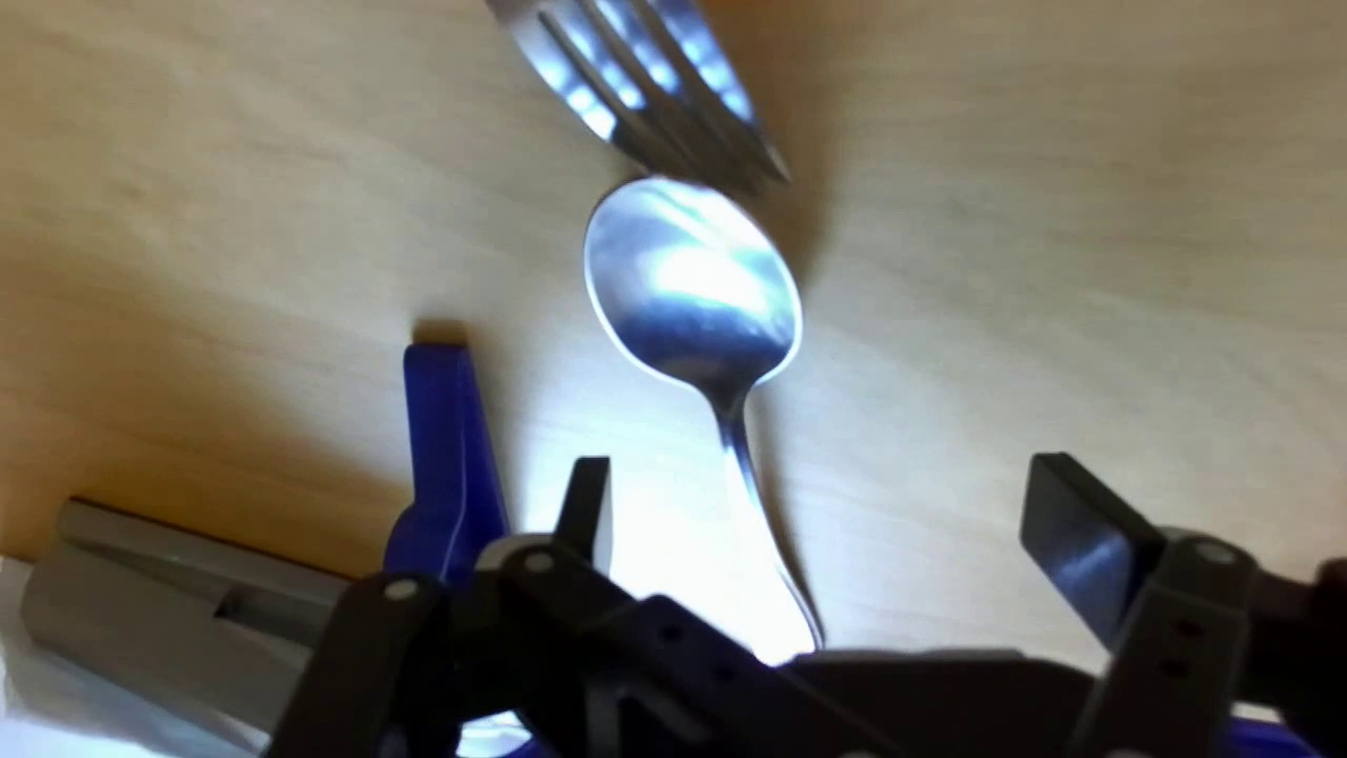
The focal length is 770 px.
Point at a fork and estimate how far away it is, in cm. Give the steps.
Location: (643, 83)
Endpoints: (589, 126), (711, 35)
Apparent span = √((711 - 589)² + (126 - 35)²) = 152 px
Real span ≈ 2.5 cm
Distance = focal length · real span / apparent span = 770 · 2.5 / 152 = 12.7 cm
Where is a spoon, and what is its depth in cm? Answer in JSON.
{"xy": [701, 315], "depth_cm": 16.2}
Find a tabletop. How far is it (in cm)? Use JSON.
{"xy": [1001, 315], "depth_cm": 16.2}
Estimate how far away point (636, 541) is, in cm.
23.6
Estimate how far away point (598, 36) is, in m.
0.118
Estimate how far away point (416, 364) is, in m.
0.188
